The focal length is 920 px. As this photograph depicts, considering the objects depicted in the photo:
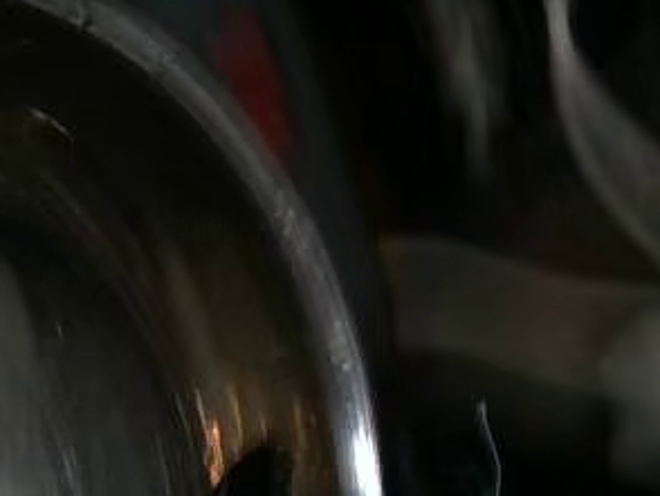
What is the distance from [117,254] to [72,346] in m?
0.016

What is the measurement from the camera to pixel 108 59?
13.1 cm

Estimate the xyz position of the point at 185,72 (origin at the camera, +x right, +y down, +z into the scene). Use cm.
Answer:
(-2.0, -2.4, 12.8)

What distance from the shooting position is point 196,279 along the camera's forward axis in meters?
0.132

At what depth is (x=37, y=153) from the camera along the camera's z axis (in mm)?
146

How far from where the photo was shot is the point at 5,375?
0.139m

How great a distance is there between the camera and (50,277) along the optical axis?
0.144 meters

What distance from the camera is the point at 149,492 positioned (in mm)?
132

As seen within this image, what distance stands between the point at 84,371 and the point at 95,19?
53 mm

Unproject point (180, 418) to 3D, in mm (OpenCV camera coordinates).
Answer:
(-22, 25, 131)

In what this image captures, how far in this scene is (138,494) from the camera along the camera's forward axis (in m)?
0.140

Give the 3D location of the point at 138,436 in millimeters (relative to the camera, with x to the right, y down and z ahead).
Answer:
(-29, 28, 133)

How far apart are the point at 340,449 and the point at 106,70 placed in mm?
65

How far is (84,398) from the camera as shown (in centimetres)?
13.7

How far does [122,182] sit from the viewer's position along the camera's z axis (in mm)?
139
